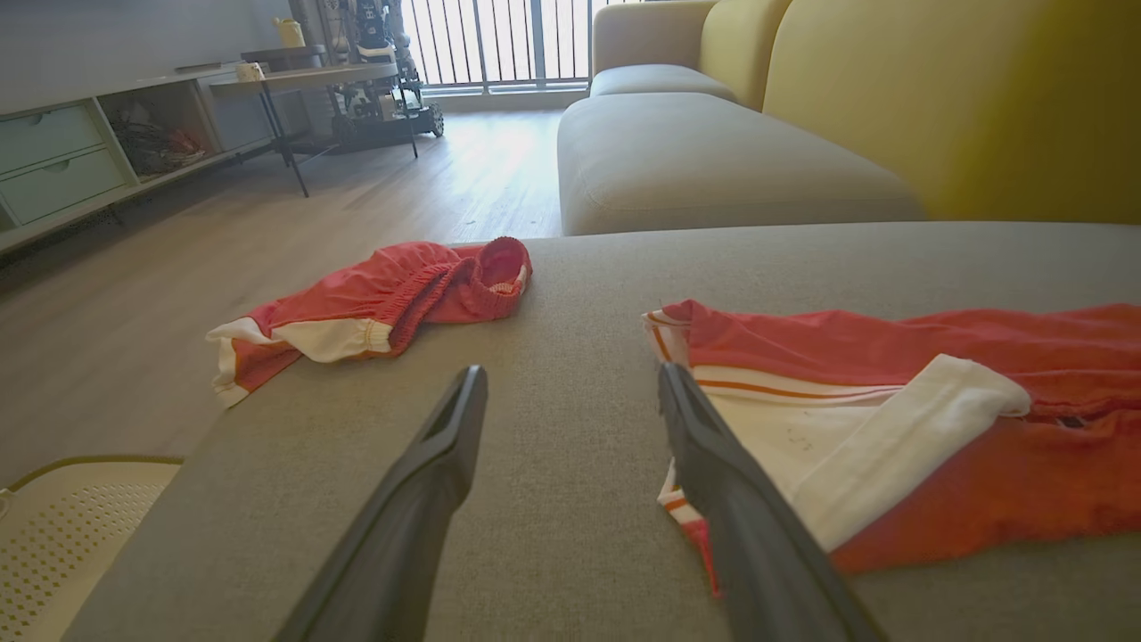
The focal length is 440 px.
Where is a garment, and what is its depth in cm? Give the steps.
Pixel: (354, 317)
Edge pixels: (219, 364), (526, 252)
Apparent span = √((526 - 219)² + (364 - 252)²) = 327 px
Real span ≈ 24.9 cm
Distance from the camera = focal length · real span / apparent span = 440 · 24.9 / 327 = 33.5 cm
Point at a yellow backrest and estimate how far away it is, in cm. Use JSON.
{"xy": [976, 92], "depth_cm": 61.4}
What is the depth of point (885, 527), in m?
0.183
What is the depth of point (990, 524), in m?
0.179
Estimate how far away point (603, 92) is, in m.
1.861
